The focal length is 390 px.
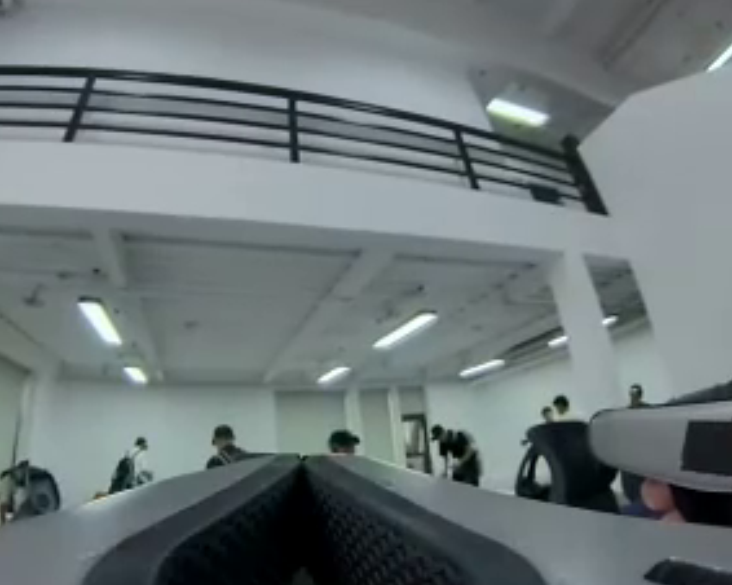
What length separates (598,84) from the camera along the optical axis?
4.88 m

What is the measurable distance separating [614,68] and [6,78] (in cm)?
795.9

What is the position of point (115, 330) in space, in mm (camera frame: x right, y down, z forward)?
(-2242, 374, 3053)

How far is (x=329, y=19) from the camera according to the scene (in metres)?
3.20

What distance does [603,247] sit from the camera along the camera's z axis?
319.3cm

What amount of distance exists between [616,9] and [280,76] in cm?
538.0

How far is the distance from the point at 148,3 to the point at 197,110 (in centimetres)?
152.9

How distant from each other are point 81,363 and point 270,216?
513.4 centimetres

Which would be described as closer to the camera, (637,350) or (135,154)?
(135,154)

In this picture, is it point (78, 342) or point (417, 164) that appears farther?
point (78, 342)

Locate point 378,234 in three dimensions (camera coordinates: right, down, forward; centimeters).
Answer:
(8.2, -34.7, 232.7)

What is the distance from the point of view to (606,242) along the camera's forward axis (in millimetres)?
3233

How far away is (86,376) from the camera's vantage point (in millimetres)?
5123

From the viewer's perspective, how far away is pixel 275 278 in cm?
320.9

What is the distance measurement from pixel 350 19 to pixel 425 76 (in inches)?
36.74

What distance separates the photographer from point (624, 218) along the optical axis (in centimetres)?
330.8

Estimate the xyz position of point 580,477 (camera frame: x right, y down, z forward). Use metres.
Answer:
(0.359, 0.303, 0.594)

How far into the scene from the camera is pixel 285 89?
2618mm

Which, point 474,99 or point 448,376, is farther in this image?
point 448,376

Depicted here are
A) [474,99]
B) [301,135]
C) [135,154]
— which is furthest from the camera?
[474,99]

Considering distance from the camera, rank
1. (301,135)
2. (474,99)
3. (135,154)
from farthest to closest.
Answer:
(474,99) > (301,135) > (135,154)

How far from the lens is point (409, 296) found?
4.01 meters

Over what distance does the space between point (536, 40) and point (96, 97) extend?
5.32m
